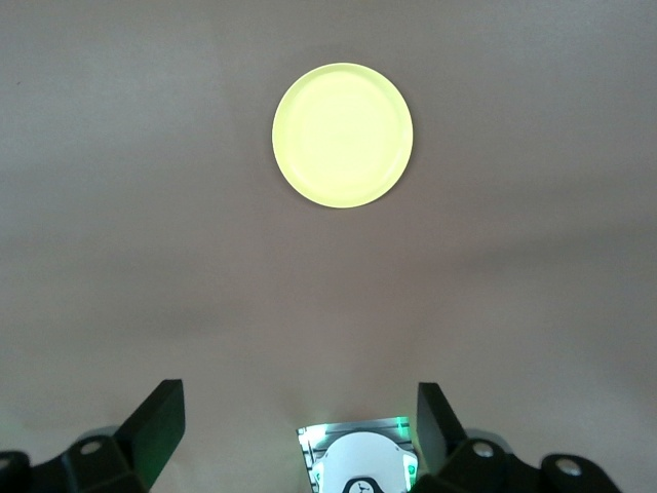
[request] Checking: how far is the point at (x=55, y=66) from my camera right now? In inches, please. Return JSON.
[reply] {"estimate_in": 20.7}
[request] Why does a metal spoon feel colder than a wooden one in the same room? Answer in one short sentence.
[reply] Metal conducts heat away from your hand faster than wood does.
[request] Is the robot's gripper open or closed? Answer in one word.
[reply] Open
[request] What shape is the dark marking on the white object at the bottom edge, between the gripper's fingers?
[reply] A dark arch
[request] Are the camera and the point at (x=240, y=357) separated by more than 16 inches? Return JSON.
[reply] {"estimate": true}
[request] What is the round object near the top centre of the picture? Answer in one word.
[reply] Plate
